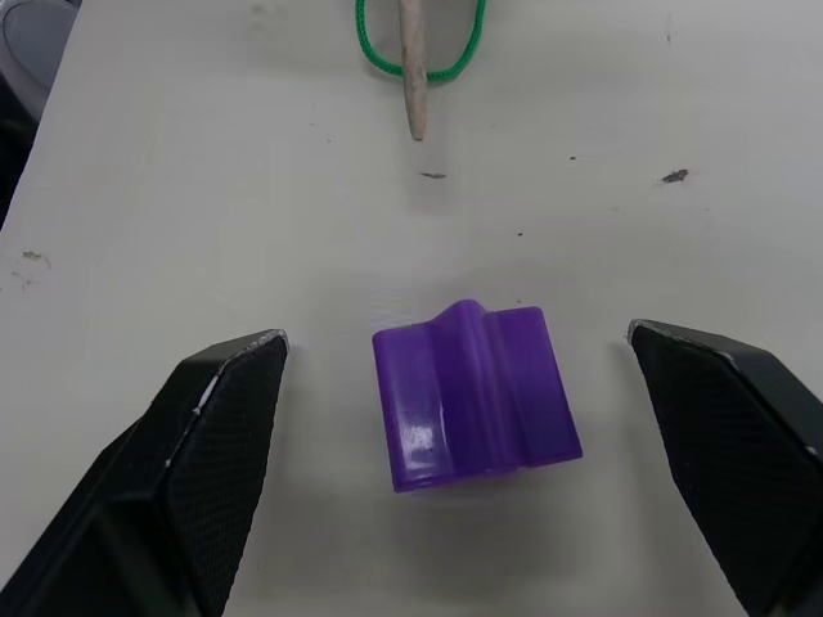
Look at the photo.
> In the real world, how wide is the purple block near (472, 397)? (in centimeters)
3.2 centimeters
